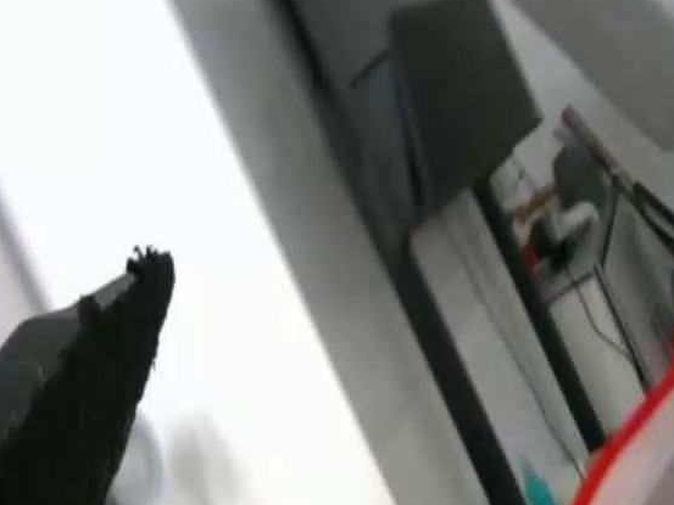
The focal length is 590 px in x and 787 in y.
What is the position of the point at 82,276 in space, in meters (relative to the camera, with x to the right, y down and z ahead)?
(-0.463, 0.034, 1.109)

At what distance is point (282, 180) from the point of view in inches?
37.13

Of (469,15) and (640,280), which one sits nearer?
(469,15)

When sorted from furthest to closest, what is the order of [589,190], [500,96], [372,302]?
1. [589,190]
2. [500,96]
3. [372,302]

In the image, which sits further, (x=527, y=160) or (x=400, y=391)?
(x=527, y=160)

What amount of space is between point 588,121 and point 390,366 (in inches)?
84.60

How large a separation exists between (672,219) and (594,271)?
2.983ft

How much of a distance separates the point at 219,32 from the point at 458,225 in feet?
2.204

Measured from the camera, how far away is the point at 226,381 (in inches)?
38.88

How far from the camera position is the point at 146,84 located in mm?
953

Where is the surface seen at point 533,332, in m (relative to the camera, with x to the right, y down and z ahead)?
(0.500, 0.153, 1.474)

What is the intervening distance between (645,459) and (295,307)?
2.119ft

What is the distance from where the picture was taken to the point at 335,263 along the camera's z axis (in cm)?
97.0

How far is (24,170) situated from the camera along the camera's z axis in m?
1.136

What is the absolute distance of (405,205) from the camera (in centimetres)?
85.2

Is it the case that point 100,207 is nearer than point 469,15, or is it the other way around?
point 100,207

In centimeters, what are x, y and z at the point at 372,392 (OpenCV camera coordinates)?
(5.7, 16.5, 92.6)

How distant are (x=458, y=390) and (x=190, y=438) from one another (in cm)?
47.4

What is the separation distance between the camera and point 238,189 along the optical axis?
0.903m

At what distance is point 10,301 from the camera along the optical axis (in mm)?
1221

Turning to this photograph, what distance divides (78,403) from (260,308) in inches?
32.96

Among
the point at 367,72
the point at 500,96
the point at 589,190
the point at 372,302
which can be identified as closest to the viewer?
the point at 367,72

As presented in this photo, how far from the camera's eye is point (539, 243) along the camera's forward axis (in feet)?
6.870
